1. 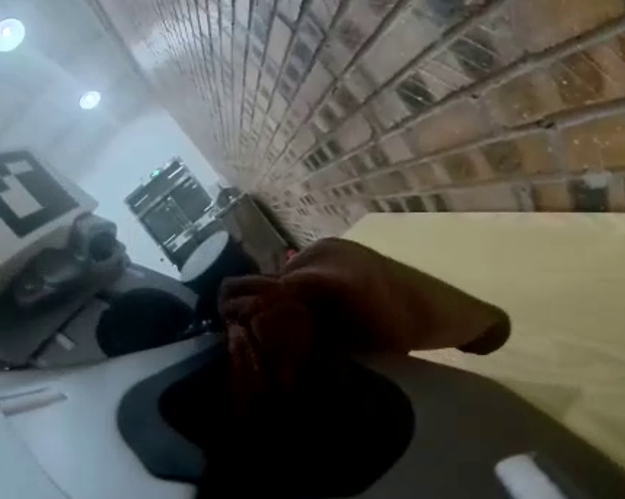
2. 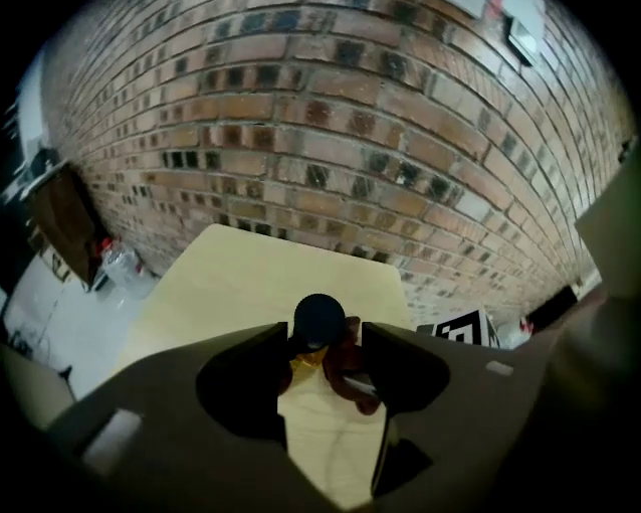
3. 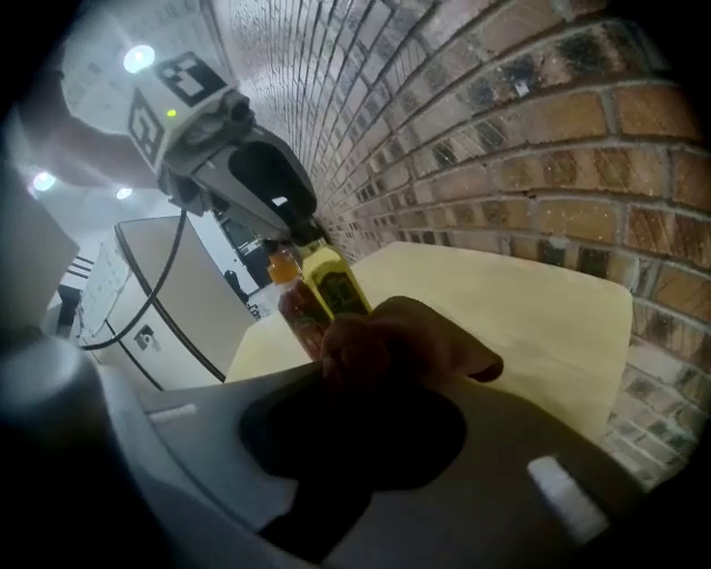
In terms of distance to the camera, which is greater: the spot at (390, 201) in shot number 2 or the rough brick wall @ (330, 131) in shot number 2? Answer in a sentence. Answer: The spot at (390, 201) in shot number 2 is further.
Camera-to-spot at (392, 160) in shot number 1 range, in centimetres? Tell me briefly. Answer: Looks like 38.0 cm.
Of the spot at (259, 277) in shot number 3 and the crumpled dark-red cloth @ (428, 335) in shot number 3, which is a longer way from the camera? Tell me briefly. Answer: Farther: the spot at (259, 277) in shot number 3
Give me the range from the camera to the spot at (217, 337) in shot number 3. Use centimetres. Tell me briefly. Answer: Approximately 124.5 cm.
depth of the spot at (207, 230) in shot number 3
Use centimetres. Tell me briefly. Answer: Roughly 401.4 cm.
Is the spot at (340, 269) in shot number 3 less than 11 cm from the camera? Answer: no
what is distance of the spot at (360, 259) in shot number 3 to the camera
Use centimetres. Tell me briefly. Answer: Roughly 121.1 cm.
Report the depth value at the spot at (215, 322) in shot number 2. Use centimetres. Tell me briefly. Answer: 24.7 cm, roughly.
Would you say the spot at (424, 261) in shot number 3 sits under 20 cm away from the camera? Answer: no
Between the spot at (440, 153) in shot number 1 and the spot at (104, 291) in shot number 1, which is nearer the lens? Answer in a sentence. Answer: It looks like the spot at (104, 291) in shot number 1 is nearer.
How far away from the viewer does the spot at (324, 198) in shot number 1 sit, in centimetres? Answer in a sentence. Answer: The depth is 76.7 cm.
